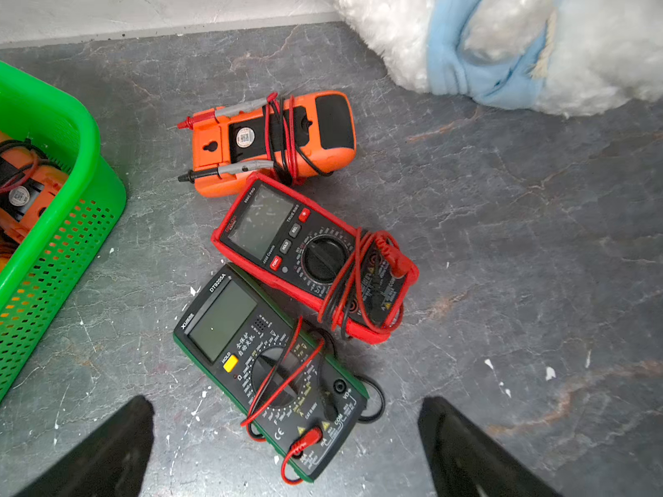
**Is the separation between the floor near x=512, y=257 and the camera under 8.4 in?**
no

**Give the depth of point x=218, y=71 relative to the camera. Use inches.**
approximately 13.5 in

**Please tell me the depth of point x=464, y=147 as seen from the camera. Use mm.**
approximately 317 mm

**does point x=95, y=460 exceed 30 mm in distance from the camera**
yes

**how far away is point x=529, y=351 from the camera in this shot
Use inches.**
approximately 10.6 in

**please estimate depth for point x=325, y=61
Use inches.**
approximately 13.6 in

